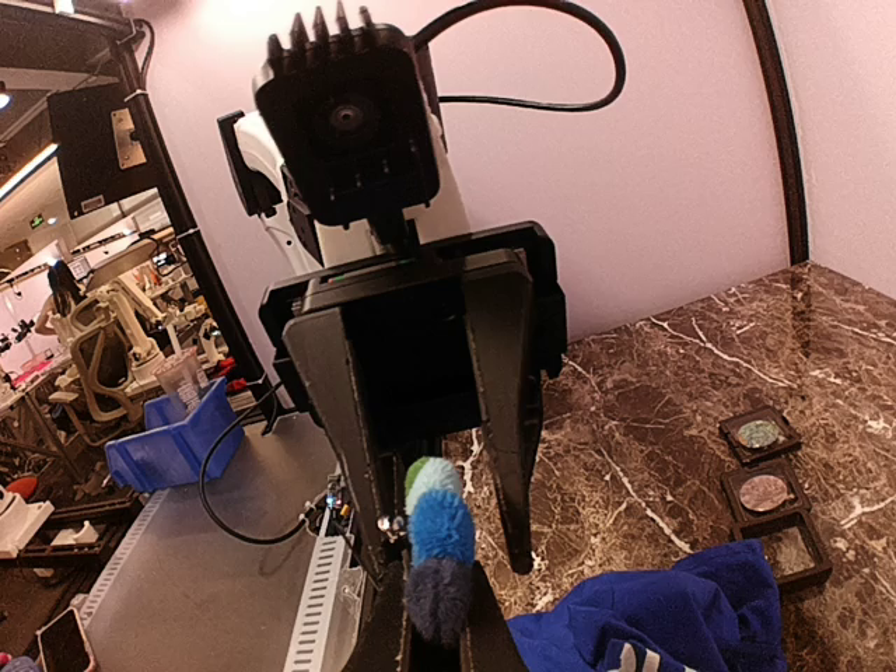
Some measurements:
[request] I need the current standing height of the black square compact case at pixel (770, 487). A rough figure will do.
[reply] It's 2 cm tall.
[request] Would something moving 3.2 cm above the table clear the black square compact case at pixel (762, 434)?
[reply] yes
